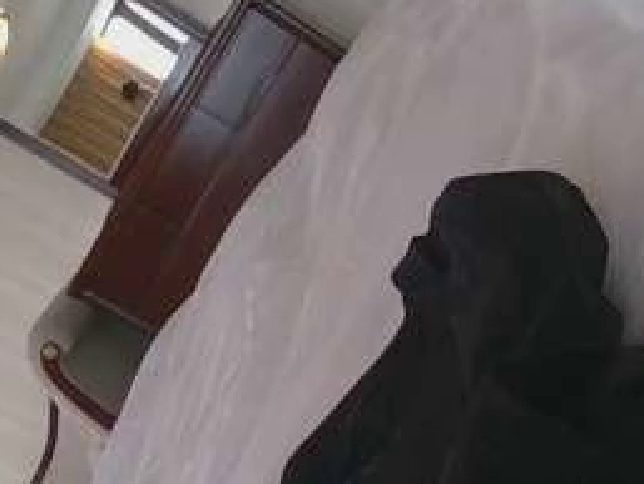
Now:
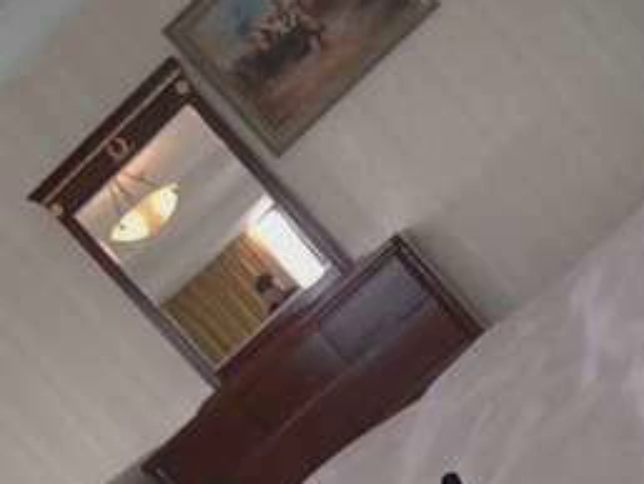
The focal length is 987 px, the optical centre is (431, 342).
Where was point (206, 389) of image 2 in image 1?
[105, 202]
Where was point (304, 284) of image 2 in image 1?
[169, 74]
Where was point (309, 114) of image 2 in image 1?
out of view
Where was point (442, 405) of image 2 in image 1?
[335, 101]
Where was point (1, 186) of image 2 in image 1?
out of view
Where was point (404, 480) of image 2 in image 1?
[318, 172]
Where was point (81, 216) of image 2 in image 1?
out of view
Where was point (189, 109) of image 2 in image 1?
out of view
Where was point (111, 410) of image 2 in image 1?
[17, 250]
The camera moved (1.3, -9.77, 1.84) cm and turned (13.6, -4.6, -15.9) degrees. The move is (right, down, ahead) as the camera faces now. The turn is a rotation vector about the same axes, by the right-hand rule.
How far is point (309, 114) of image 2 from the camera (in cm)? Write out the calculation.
In image 1: out of view, so can't triangulate
Depth ≈ 358.9 cm
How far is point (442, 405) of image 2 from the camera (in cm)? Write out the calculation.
In image 1: (335, 101)
Lens distortion: small
Corrected for the turn = (335, 101) rotated by (-13.6, 4.6, 15.9) degrees = (451, 332)
Shift in y = 332 − 405 = -73 px
Pixels from centre = 332 − 342 = -10 px
Depth = (focal length × move down − pixels from centre × move ahead) / shift = (987 × (-9.77) − (-10) × 1.84) / (-73) = (-9642.99 − (-18.4)) / (-73) = -9624.59 / (-73) = 131.8 cm
